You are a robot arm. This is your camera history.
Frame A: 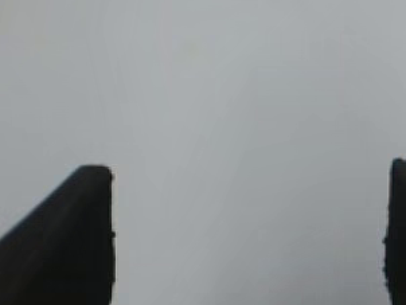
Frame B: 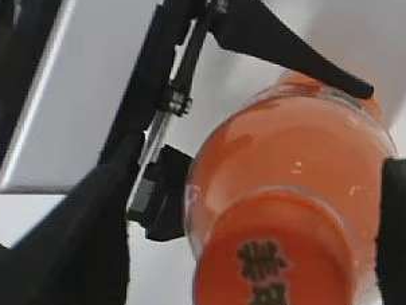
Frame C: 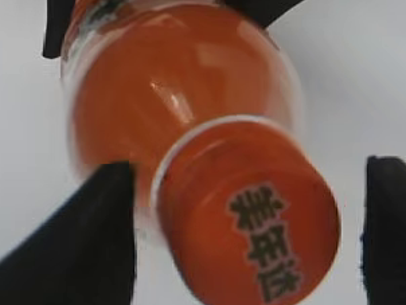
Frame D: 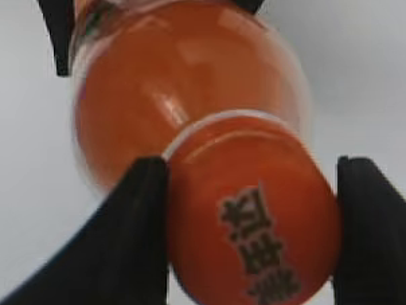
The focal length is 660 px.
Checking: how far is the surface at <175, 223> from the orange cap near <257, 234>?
14 mm

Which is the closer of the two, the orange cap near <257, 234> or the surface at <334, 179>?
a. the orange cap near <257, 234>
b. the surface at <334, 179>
a. the orange cap near <257, 234>

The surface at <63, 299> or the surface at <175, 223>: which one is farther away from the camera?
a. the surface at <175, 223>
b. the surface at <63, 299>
a. the surface at <175, 223>

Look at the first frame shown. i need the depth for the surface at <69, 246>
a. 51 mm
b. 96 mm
b. 96 mm

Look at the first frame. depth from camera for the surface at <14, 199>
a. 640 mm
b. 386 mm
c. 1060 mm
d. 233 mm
b. 386 mm

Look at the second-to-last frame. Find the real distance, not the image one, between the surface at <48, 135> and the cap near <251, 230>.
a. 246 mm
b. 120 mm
a. 246 mm

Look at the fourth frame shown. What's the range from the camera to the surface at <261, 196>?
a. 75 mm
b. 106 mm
b. 106 mm

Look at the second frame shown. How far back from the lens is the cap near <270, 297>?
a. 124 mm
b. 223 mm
a. 124 mm

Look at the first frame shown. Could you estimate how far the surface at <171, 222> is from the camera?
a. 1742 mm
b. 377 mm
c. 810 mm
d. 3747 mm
b. 377 mm

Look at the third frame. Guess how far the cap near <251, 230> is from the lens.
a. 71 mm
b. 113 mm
b. 113 mm

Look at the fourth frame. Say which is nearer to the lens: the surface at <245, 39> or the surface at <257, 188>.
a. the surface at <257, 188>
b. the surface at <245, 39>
a. the surface at <257, 188>

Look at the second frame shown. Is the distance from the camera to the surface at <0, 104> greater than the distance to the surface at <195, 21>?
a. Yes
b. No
b. No

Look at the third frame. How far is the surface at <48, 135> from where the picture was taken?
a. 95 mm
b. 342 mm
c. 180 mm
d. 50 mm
b. 342 mm

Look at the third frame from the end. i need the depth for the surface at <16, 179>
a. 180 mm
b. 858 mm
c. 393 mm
a. 180 mm

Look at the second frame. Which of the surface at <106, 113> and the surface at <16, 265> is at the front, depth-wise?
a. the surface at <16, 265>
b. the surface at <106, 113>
a. the surface at <16, 265>

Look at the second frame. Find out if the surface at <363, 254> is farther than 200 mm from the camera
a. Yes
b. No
b. No

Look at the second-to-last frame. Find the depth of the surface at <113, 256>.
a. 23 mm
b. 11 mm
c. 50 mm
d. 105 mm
d. 105 mm

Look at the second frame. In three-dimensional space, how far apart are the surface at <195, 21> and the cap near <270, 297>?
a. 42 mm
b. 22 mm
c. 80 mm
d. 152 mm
d. 152 mm

